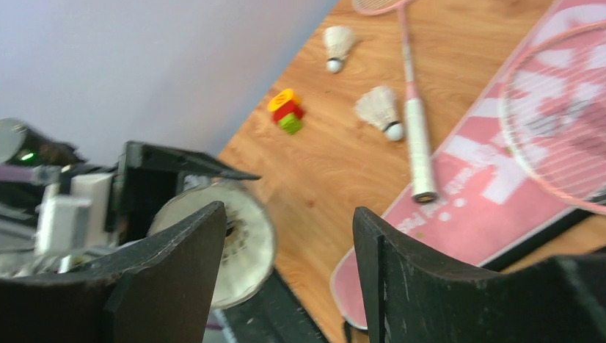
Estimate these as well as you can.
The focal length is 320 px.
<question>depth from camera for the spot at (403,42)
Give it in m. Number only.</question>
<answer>0.559</answer>
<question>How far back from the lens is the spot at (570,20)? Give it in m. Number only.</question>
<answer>0.394</answer>
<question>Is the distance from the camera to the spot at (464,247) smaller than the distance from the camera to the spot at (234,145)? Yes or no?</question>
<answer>Yes.</answer>
